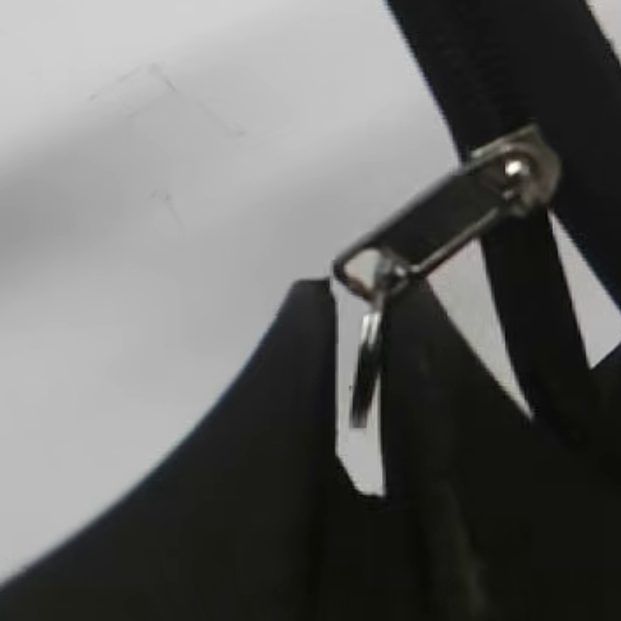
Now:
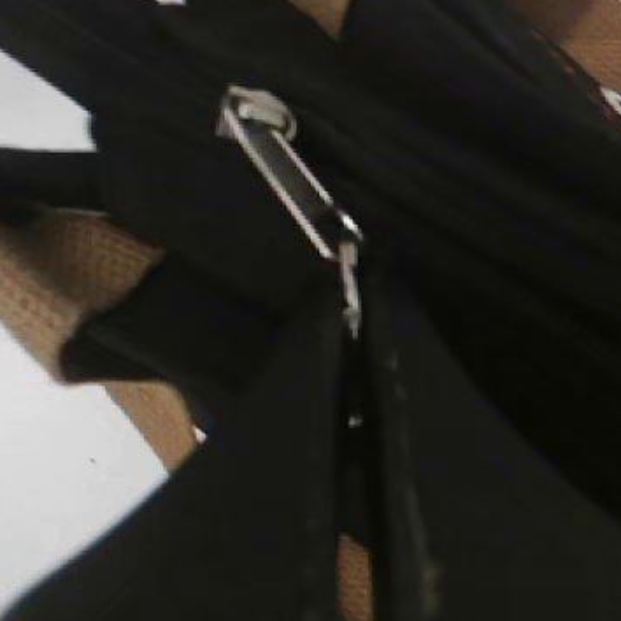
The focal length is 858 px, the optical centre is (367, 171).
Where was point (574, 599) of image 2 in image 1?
on the gripper
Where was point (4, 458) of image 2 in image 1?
out of view
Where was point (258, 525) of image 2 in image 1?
on the gripper
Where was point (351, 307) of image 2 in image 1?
on the gripper
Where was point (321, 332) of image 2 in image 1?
on the gripper
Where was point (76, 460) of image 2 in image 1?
out of view
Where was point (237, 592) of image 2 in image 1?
on the gripper
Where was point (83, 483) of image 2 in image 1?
out of view
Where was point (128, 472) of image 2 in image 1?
out of view
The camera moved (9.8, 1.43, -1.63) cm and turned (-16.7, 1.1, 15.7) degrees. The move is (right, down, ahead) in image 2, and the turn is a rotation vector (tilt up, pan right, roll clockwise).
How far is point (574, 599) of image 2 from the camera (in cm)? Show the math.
Match in image 1: it moves with the camera, so can't triangulate
Depth ≈ 5.5 cm
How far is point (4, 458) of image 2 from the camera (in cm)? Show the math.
Match in image 1: out of view, so can't triangulate
Depth ≈ 33.4 cm
